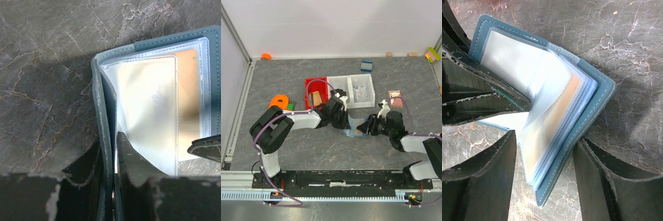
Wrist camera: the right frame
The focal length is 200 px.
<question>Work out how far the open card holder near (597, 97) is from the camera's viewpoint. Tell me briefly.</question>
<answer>The open card holder near (597, 97) lies at roughly 121 millimeters from the camera.</answer>
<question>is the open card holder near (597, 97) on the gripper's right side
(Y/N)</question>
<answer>Y</answer>
